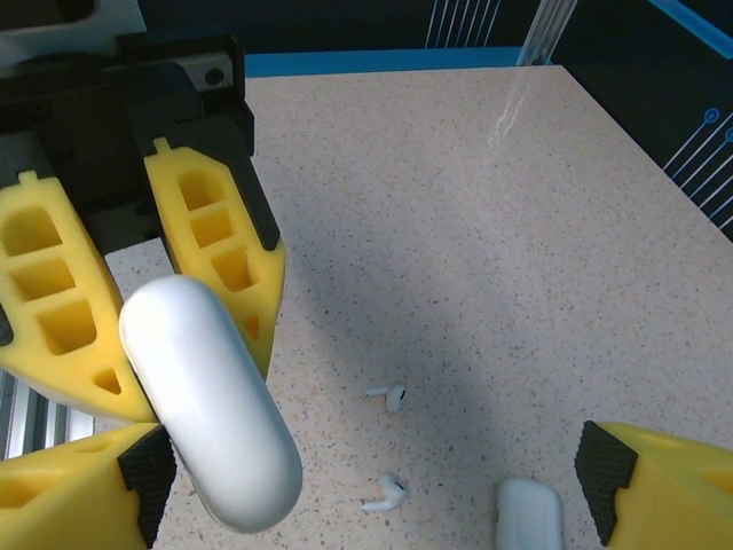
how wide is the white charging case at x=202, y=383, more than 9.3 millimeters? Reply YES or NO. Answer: YES
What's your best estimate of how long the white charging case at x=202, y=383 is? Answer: 57 millimeters
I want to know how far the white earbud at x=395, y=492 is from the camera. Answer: 318 millimeters
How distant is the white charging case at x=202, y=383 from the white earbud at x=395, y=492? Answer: 268 millimeters
